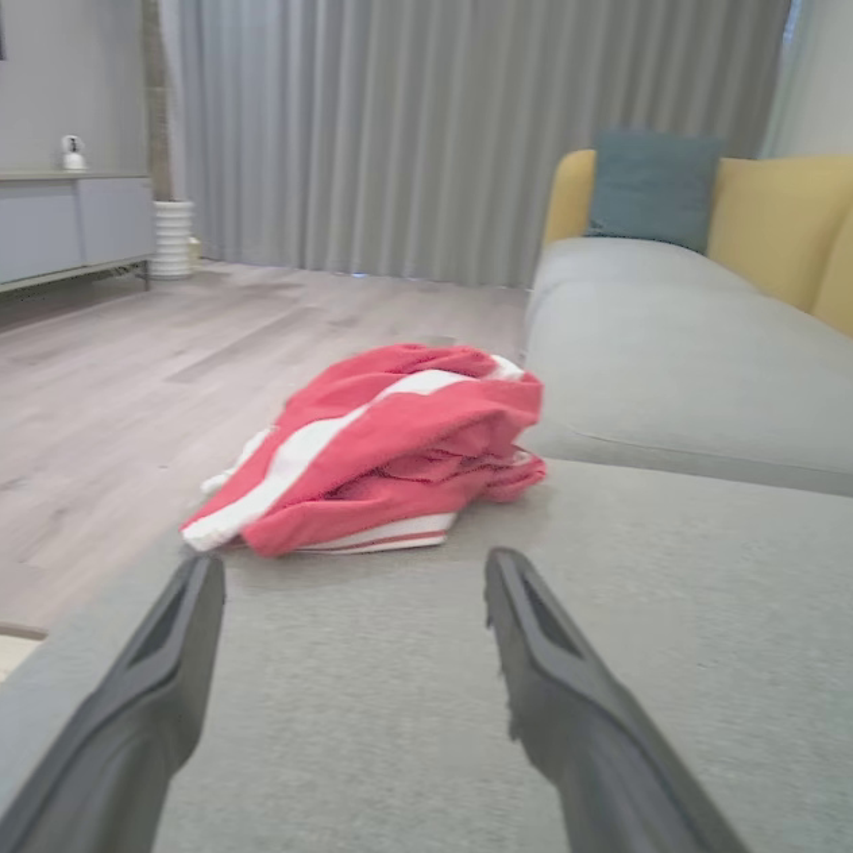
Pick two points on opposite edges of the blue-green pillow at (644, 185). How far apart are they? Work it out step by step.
True size ≈ 43.1 cm
Endpoints: (596, 178), (711, 195)
Apparent size = √((711 - 596)² + (195 - 178)²) = 116 px
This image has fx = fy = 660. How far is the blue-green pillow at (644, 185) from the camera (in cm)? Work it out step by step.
Depth = focal length · true size / apparent size = 660 · 43.1 / 116 = 245.2 cm
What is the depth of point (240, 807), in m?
0.244
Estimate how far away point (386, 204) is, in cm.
368.6
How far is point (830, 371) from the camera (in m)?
0.840
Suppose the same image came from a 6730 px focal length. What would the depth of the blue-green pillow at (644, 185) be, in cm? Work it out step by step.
Depth = focal length · true size / apparent size = 6730 · 43.1 / 116 = 2500.5 cm
